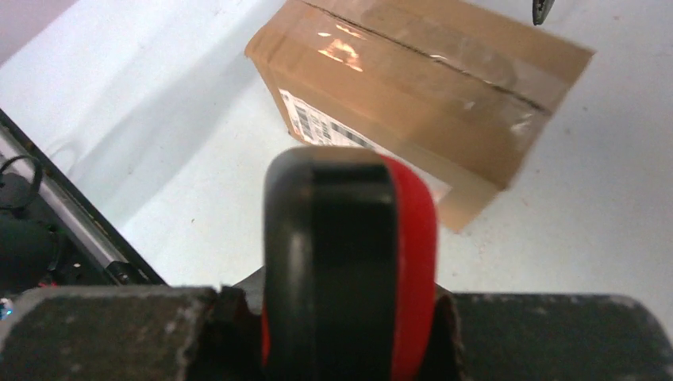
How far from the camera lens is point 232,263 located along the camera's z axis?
0.964 ft

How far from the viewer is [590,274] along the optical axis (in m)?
0.26

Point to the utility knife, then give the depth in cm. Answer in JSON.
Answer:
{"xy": [349, 238], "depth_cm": 5.0}

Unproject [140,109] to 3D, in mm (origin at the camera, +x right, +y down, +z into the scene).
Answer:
(-209, -85, 357)

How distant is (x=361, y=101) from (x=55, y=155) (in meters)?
0.35

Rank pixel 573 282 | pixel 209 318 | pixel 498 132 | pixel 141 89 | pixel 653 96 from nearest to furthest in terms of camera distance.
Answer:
pixel 209 318 < pixel 498 132 < pixel 573 282 < pixel 653 96 < pixel 141 89

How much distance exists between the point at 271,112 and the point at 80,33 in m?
0.28

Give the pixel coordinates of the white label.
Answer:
(317, 127)

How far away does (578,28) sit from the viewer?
32.7 cm

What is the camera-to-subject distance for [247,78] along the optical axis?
353 mm

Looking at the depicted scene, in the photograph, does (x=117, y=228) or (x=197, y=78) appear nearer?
(x=117, y=228)

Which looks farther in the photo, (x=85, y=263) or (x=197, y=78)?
(x=197, y=78)

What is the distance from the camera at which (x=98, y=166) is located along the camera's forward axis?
34.2cm

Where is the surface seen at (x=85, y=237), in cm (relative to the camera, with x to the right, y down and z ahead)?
(-23.6, 4.3, 31.4)

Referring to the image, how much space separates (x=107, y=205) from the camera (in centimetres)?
32.7

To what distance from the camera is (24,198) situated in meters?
0.33

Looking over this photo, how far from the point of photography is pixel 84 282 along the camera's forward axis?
0.30m

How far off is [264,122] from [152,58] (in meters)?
0.16

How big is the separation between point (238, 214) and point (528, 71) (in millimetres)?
245
